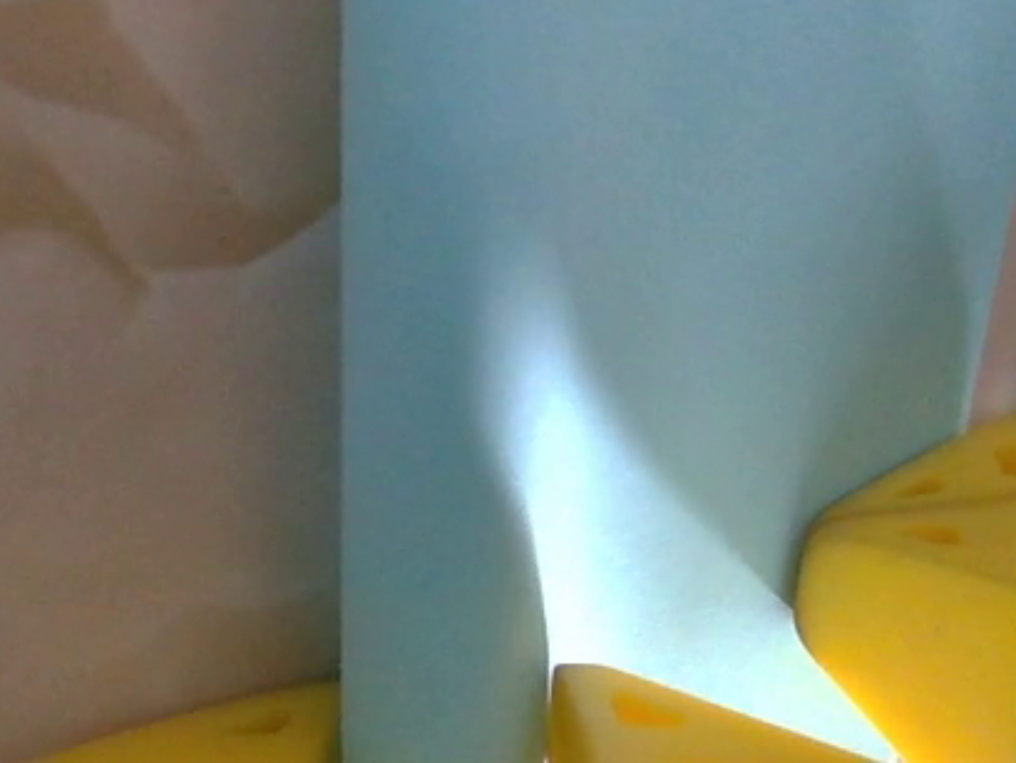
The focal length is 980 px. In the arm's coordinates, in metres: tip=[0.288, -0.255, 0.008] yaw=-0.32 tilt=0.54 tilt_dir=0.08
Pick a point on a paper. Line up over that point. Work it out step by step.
Paper: at (699, 21)
Going straight down, the gripper lands at: (446, 710)
Offset right in the image ≈ 0.025 m
Offset up in the image ≈ 0.063 m
Image right, in the arm's axes = (cos(yaw), sin(yaw)) = (cos(-0.32), sin(-0.32)) = (0.949, -0.315)
Image up, in the arm's axes = (-sin(yaw), cos(yaw)) = (0.315, 0.949)
Move = offset right × image right + offset up × image up = 0.025 × (0.949, -0.315) + 0.063 × (0.315, 0.949) = (0.044, 0.052) m
Goal = tip + move = (0.288, -0.255) + (0.044, 0.052) = (0.332, -0.203) m
Length of the move = √(0.044² + 0.052²) = 0.068 m
Lined up already (within 0.02 m)? 0.068 ≥ 0.02, so no
